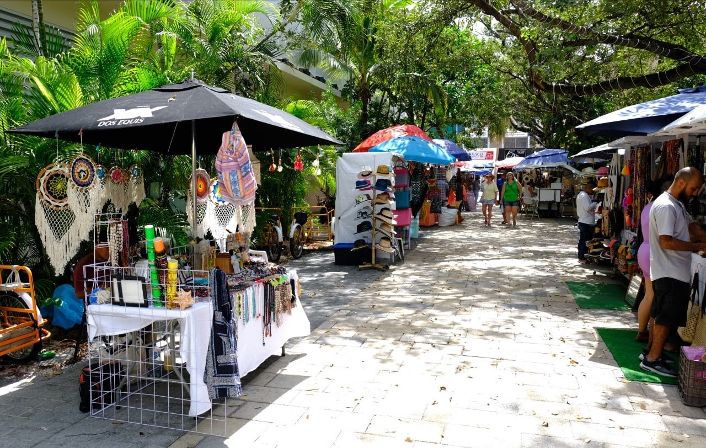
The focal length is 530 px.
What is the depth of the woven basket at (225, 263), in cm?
482.4
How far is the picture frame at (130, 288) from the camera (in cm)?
398.2
